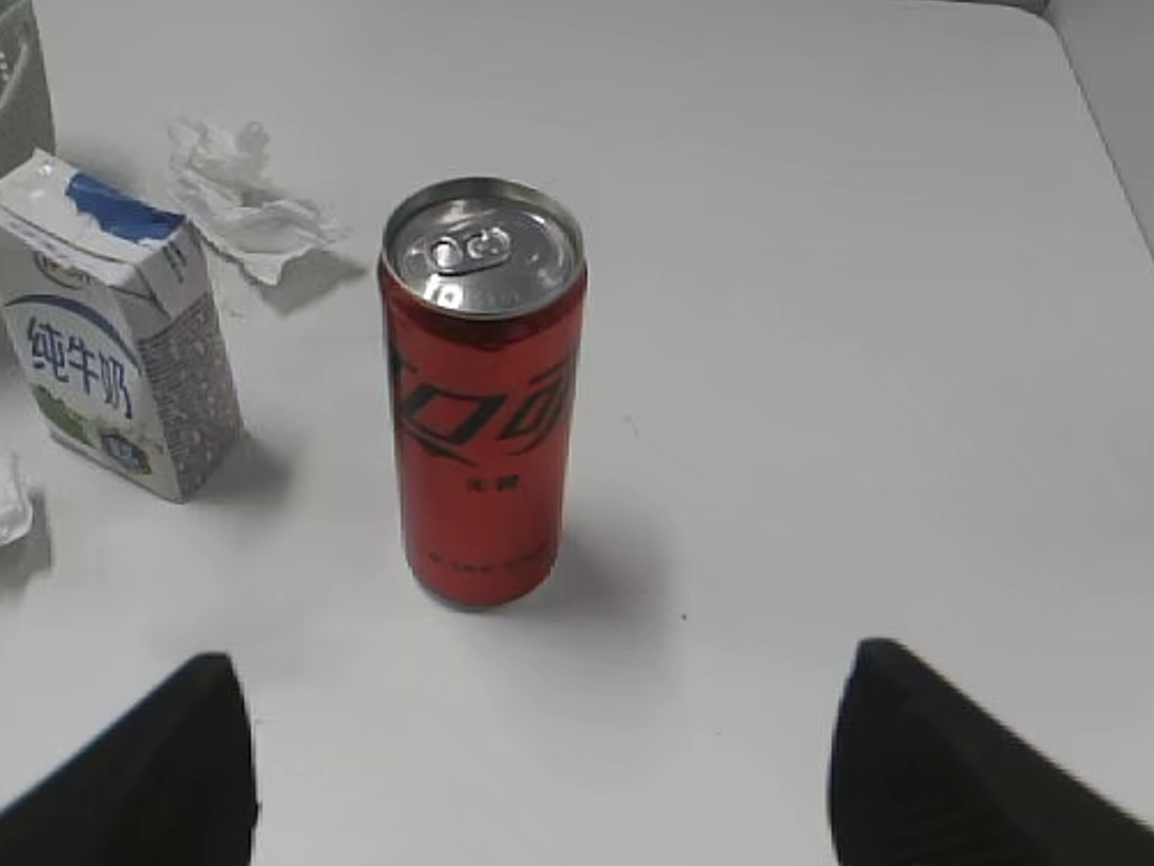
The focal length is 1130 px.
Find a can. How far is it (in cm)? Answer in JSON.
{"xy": [482, 270], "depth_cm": 29.1}
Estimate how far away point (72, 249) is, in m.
0.34
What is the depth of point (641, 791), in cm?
35.2
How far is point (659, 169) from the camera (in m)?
0.54
